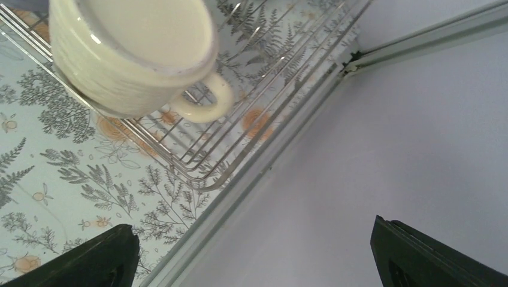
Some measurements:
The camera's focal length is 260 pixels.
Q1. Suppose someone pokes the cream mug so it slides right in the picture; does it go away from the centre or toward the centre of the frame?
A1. Toward the centre.

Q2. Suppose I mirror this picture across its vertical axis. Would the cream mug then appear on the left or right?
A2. Right.

